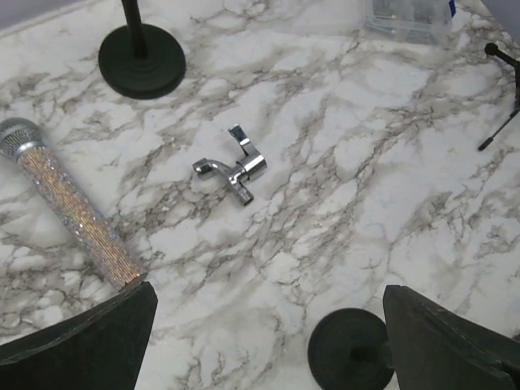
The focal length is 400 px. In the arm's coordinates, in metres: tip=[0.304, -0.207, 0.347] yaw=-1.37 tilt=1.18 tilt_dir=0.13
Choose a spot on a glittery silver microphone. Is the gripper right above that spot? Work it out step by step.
Glittery silver microphone: pixel (18, 136)
Going straight down, the gripper lands at: (231, 346)
Error right in the picture ≈ -0.244 m
Error up in the picture ≈ 0.216 m
Picture right, in the arm's axes = (cos(yaw), sin(yaw)) = (cos(-1.37), sin(-1.37)) = (0.199, -0.980)
Picture up, in the arm's axes = (-sin(yaw), cos(yaw)) = (0.980, 0.199)
Move = error right · picture right + error up · picture up = -0.244 · (0.199, -0.980) + 0.216 · (0.980, 0.199) = (0.163, 0.282) m
Goal = tip + move = (0.304, -0.207) + (0.163, 0.282) = (0.467, 0.075) m
Length of the move = √(0.163² + 0.282²) = 0.326 m
Lined up (within 0.02 m)? 0.326 ≥ 0.02, so no
